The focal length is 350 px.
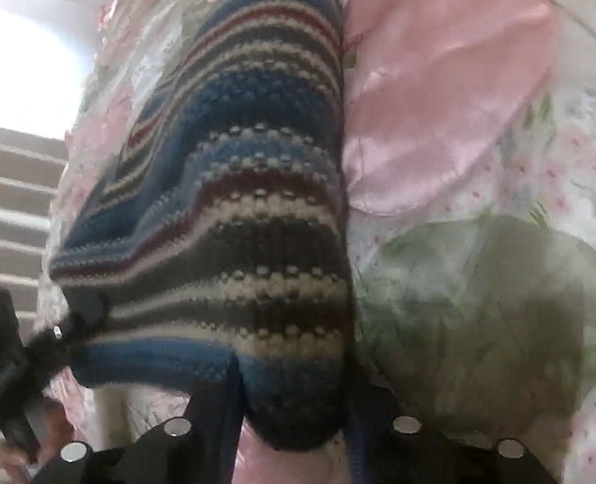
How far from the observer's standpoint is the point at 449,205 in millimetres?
99

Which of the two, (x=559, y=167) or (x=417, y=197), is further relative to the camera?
(x=417, y=197)

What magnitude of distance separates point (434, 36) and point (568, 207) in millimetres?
87

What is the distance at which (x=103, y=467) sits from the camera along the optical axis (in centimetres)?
6.0

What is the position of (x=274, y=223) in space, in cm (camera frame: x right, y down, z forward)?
(-0.7, -0.6, 11.0)

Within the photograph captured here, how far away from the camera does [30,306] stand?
43.07 inches

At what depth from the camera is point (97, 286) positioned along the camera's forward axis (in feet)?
0.663

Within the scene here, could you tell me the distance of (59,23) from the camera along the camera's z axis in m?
1.387

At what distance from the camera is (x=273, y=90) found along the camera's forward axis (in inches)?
4.90

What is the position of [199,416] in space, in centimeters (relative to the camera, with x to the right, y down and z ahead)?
(-2.5, 4.5, 8.0)

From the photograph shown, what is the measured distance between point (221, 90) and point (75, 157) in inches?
36.67

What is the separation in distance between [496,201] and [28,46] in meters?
2.158

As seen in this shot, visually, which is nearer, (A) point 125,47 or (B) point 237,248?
(B) point 237,248

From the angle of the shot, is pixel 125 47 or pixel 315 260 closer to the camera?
pixel 315 260

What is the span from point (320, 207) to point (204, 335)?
6.6 centimetres

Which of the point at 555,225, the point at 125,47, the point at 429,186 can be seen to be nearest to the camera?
the point at 555,225

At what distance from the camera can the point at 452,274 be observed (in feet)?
0.321

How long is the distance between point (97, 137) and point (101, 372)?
0.649 meters

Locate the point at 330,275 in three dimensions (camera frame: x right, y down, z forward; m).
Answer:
(0.010, 0.011, 0.111)

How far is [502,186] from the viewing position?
0.087 m

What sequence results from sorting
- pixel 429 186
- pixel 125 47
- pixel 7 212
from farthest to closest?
pixel 7 212 > pixel 125 47 > pixel 429 186

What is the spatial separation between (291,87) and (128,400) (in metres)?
0.292

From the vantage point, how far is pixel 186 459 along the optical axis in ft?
0.217
